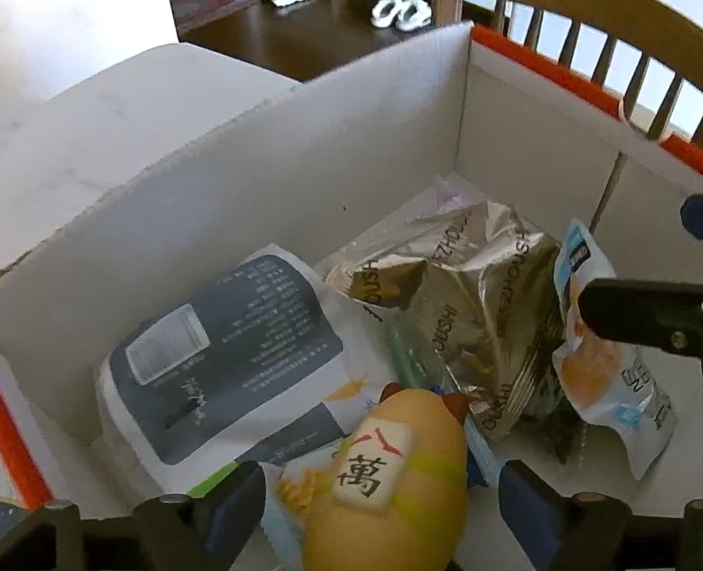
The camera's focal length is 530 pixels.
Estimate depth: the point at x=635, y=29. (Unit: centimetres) 54.5 centimetres
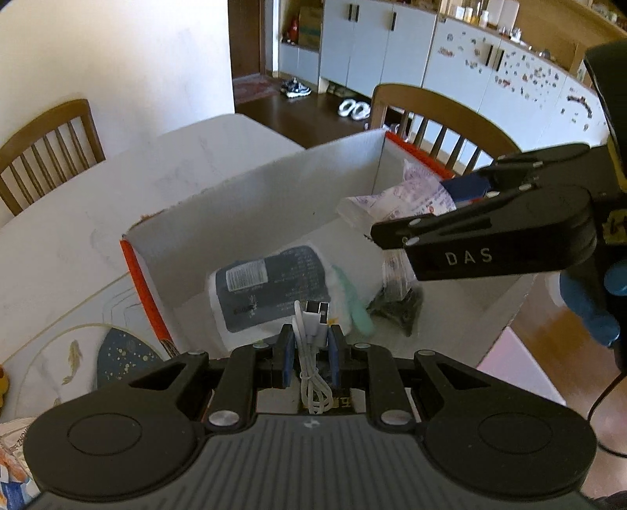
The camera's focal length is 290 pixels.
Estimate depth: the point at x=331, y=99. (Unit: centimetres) 233.6 centimetres
